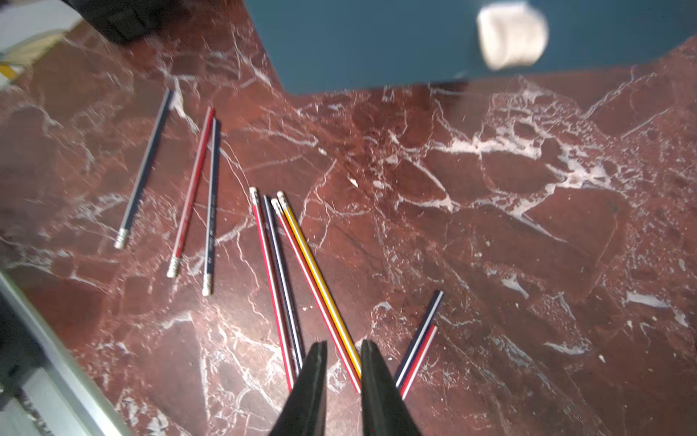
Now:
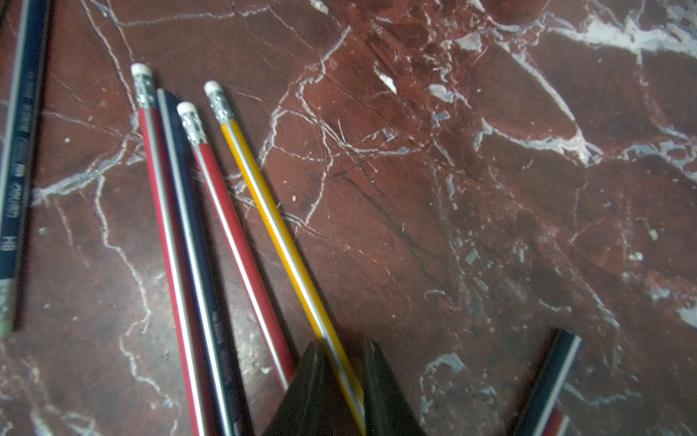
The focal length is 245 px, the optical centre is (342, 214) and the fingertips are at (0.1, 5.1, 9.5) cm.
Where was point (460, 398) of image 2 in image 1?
[389, 321]
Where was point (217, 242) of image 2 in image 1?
[286, 256]
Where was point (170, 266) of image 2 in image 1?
[267, 266]
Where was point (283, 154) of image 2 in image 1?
[309, 218]
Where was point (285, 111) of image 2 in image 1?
[309, 199]
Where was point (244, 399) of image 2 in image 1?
[298, 319]
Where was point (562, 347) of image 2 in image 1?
[435, 298]
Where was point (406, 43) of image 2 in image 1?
[361, 163]
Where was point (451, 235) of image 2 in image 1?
[384, 249]
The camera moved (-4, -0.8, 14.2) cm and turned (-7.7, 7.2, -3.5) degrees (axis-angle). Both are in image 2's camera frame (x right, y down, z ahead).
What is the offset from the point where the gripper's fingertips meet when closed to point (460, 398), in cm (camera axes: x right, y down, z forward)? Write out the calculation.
Same point in image 1: (389, 321)
Lens distortion: small
Corrected for the turn = (389, 321) rotated by (7.7, -7.2, 3.5) degrees = (351, 284)
Parallax in y = 284 - 398 = -114 px
Pixels from centre = 284 - 214 = 70 px
Depth = (focal length × move down - pixels from centre × move ahead) / parallax = (245 × (-0.8) - 70 × 14.2) / (-114) = (-196 - 994) / (-114) = -1190 / (-114) = 10.4 cm
Right of the camera ≈ 5.0 cm
Down from the camera ≈ 7.3 cm
Offset = (right, down, depth) - fingertips = (5.0, 7.3, 10.4) - (0.1, 5.1, 9.5) = (4.9, 2.2, 0.9) cm
Would closing now pinch that exact spot? no
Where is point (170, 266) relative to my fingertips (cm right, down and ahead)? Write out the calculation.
Same point in image 1: (267, 266)
Lens distortion: small
Corrected for the turn = (267, 266) rotated by (7.7, -7.2, 3.5) degrees = (231, 228)
Parallax in x = 231 - 170 = 61 px
Pixels from centre = 231 - 342 = -111 px
Depth = (focal length × move right - pixels from centre × move ahead) / parallax = (245 × (-4) - (-111) × 14.2) / 61 = (-980 - (-1576.2)) / 61 = 596.2 / 61 = 9.8 cm
Right of the camera ≈ -6.9 cm
Down from the camera ≈ 1.9 cm
Offset = (right, down, depth) - fingertips = (-6.9, 1.9, 9.8) - (0.1, 5.1, 9.5) = (-7.0, -3.2, 0.3) cm
Would closing now pinch that exact spot? no
